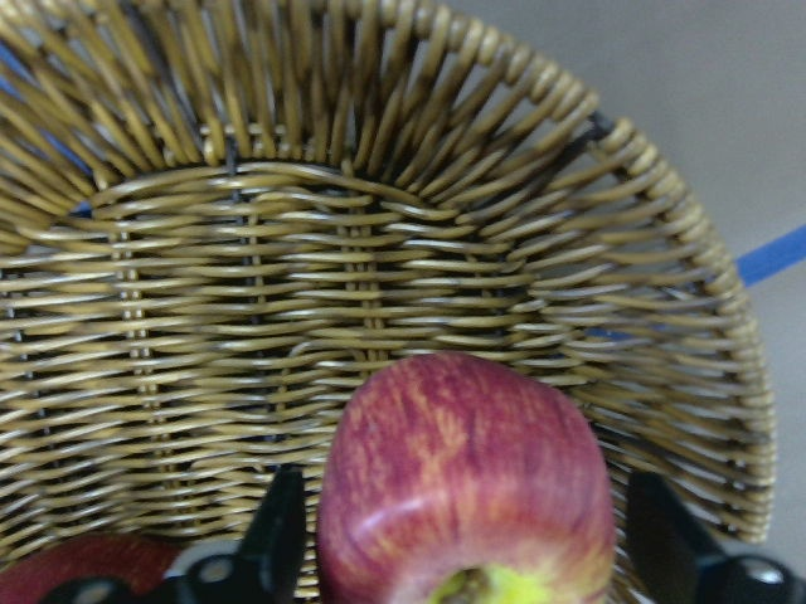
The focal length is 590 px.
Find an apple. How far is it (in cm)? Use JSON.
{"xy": [466, 483], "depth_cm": 11.8}
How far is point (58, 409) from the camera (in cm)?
17.9
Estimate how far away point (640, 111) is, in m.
0.16
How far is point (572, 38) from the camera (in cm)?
15.5
